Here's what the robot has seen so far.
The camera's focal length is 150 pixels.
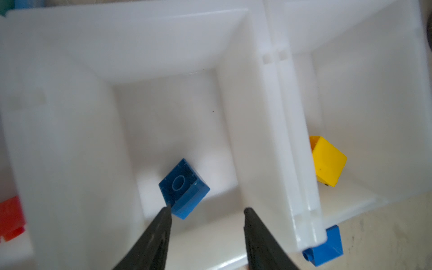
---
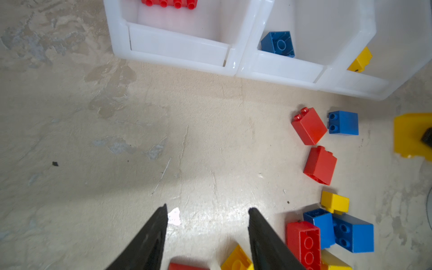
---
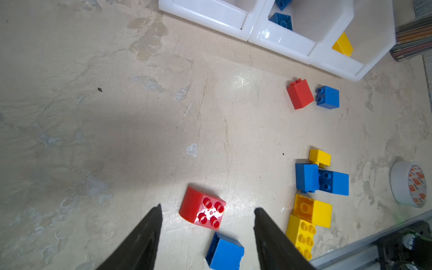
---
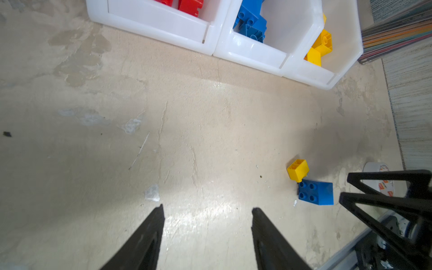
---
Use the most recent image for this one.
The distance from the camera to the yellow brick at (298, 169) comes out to 9.4 inches.
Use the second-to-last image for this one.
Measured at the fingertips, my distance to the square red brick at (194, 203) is 3.5 inches.
